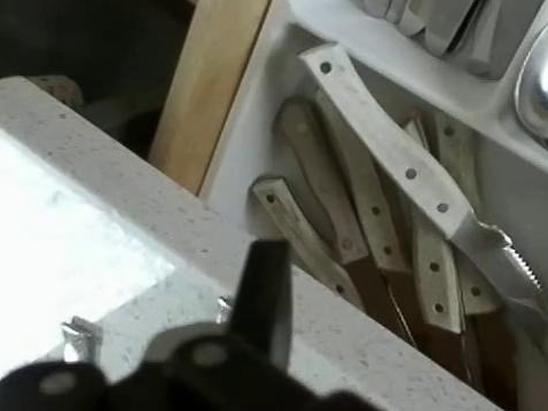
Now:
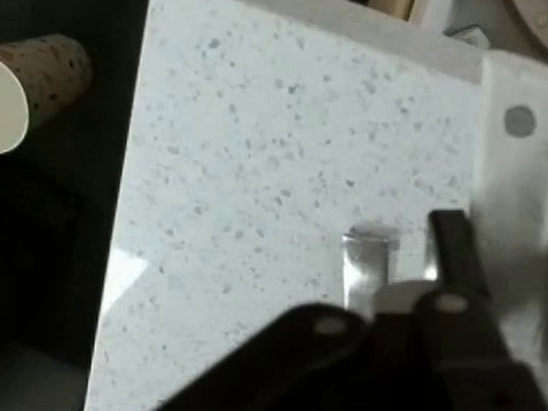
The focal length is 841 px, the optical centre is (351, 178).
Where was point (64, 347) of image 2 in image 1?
hidden
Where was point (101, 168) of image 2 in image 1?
hidden
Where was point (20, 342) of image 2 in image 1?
out of view
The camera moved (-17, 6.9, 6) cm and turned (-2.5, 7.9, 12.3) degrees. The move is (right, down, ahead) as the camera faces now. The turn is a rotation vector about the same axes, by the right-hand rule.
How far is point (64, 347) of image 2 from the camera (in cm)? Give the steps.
In image 1: hidden, so can't triangulate
Estimated depth: about 92.3 cm
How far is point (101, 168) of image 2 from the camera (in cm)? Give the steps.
In image 1: hidden, so can't triangulate
Estimated depth: about 80.9 cm
